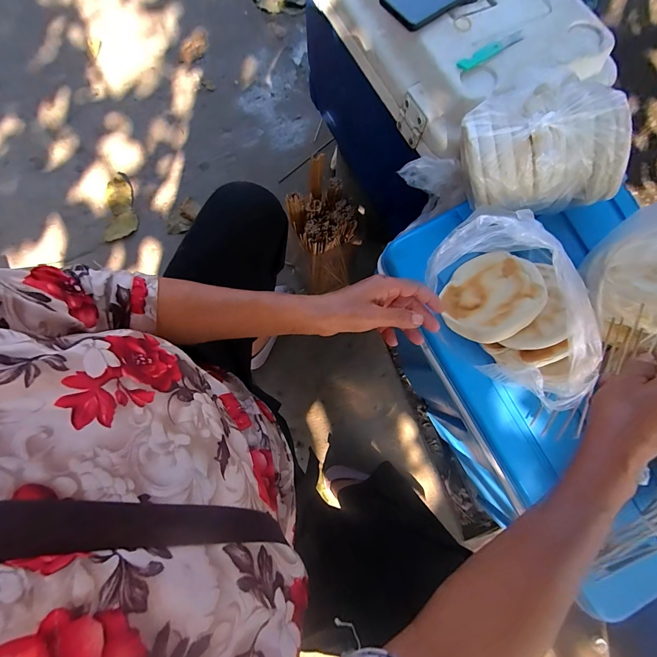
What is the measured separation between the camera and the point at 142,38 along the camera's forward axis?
1.156 m

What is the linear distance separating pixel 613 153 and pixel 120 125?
47.54 inches

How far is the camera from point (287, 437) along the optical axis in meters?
0.485

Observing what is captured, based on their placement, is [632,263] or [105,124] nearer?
[632,263]

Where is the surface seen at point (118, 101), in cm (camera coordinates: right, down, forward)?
(-63.8, -68.9, 105.4)

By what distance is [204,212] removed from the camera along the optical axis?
19.89 inches

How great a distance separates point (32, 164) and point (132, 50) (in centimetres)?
49.9

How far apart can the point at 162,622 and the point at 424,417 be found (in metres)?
0.794

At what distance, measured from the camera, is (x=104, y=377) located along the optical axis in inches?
8.63

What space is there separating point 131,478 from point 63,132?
48.09 inches

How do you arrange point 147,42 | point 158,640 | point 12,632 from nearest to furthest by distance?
point 12,632
point 158,640
point 147,42

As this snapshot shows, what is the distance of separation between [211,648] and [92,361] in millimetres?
172

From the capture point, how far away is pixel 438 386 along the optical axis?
751 millimetres

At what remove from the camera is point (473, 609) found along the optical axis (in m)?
0.268

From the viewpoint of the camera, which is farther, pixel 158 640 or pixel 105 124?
pixel 105 124

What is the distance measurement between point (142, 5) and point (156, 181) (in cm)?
69.8

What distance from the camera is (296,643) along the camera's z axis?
0.727ft

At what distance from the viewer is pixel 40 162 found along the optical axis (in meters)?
1.010

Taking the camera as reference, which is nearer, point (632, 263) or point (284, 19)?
point (632, 263)

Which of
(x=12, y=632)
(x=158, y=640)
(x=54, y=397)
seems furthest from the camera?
(x=54, y=397)

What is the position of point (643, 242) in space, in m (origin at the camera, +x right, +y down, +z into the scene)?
(0.344, -0.094, 0.381)

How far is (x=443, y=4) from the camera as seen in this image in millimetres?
494

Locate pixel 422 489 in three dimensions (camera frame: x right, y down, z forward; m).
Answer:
(0.223, 0.380, 0.825)
